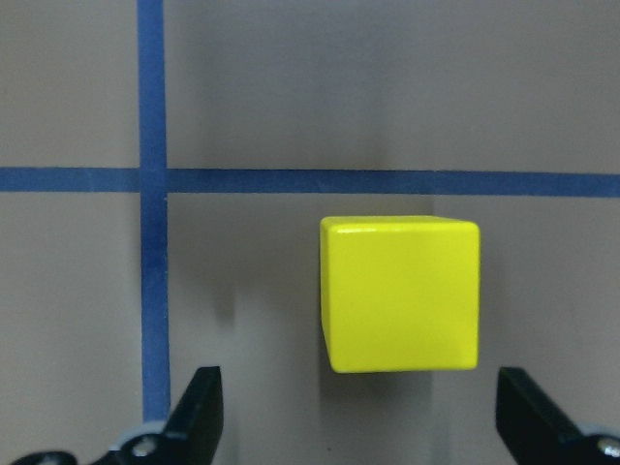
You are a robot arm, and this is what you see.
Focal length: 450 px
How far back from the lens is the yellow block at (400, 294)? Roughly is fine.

15 cm

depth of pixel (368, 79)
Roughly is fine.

20 cm

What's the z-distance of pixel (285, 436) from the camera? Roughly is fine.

21 cm

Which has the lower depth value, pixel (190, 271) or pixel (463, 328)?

pixel (463, 328)

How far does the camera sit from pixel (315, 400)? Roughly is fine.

21 cm

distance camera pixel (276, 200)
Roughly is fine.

20 cm

